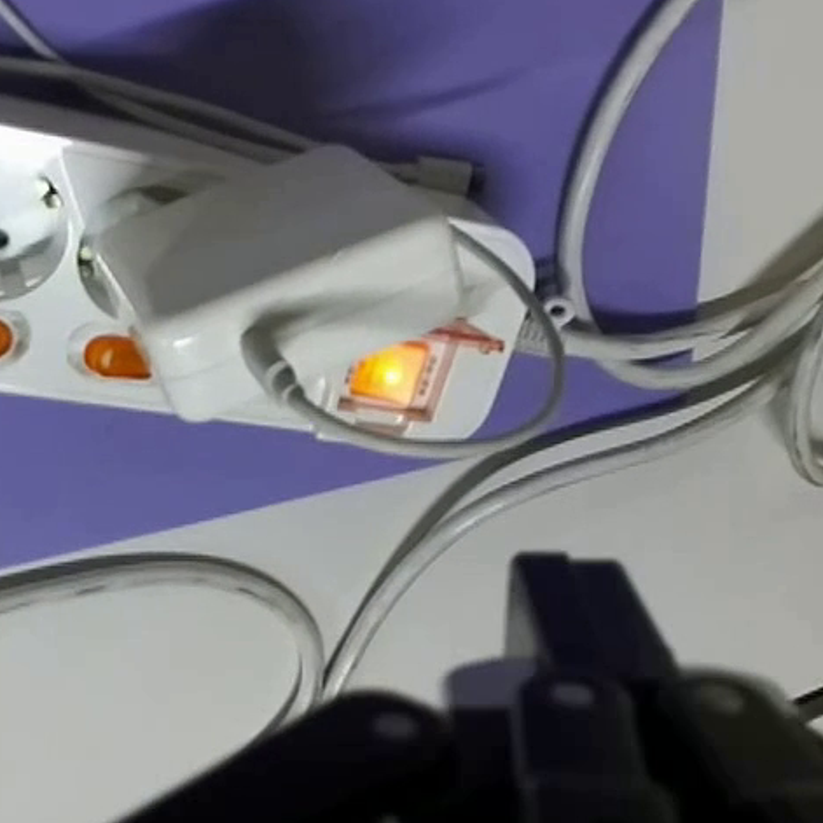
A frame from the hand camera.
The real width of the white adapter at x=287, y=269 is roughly 7.3 cm.
